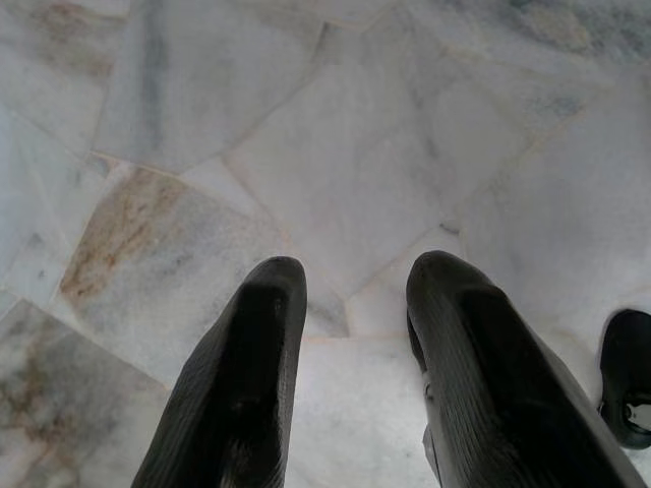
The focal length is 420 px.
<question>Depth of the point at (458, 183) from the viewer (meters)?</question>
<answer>0.651 m.</answer>
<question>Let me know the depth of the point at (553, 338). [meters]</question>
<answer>0.630 m.</answer>
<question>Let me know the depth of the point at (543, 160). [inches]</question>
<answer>25.1 in.</answer>
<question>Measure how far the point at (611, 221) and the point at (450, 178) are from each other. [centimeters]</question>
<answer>24.9 cm.</answer>
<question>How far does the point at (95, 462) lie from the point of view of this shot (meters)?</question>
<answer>0.723 m.</answer>
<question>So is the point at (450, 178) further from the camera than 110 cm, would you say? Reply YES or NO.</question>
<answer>NO.</answer>
